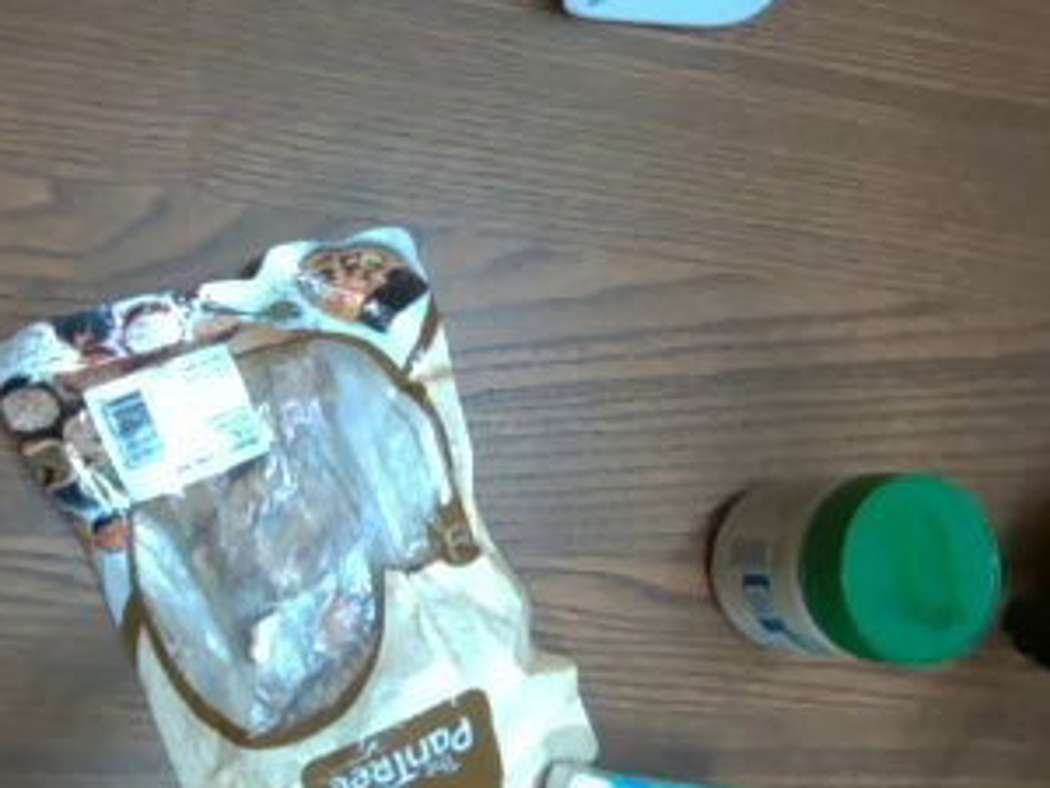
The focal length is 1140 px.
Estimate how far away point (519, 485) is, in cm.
43.2
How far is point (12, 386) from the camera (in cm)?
36.2
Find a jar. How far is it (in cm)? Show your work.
Location: (855, 562)
Edges: (712, 569), (999, 569)
Apparent size = 999 - 712 = 287 px
Real size ~ 10.0 cm
Distance = focal length * real size / apparent size = 1140 * 10.0 / 287 = 39.7 cm
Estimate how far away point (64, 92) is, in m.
0.390
